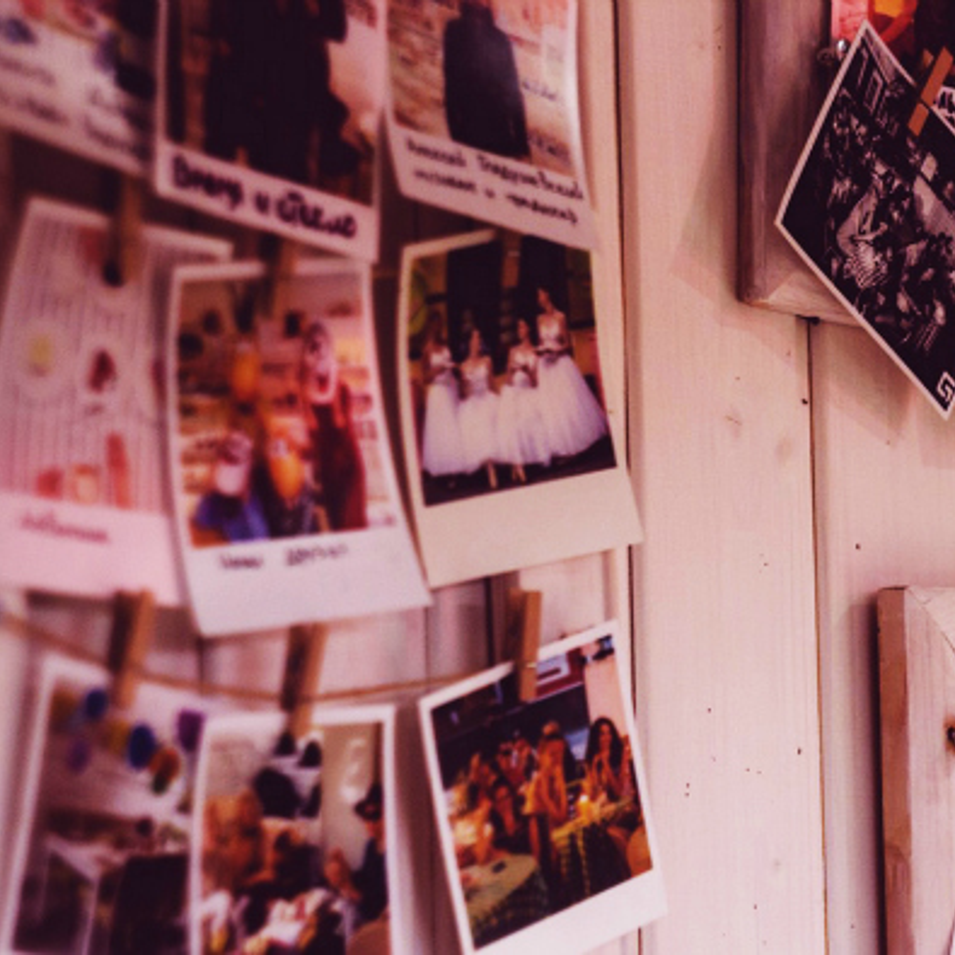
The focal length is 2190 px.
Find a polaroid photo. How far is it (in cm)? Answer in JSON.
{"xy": [83, 412], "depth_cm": 58.9}
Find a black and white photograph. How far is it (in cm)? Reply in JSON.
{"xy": [898, 223], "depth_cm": 77.6}
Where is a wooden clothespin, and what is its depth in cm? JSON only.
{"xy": [129, 644], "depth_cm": 58.8}
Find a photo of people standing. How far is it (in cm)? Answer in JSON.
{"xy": [504, 366], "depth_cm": 68.1}
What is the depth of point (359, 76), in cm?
64.7
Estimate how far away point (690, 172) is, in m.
0.743
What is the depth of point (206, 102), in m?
0.608
